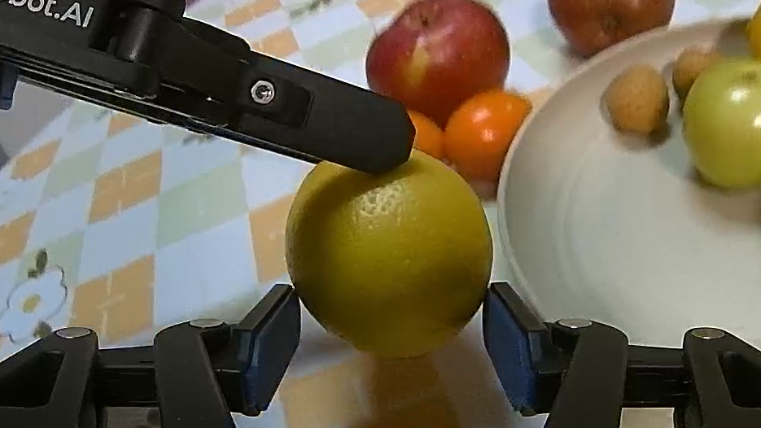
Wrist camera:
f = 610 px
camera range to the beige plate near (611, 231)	20.6 centimeters
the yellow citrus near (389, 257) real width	4.8 centimeters
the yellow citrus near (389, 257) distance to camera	12.8 centimeters
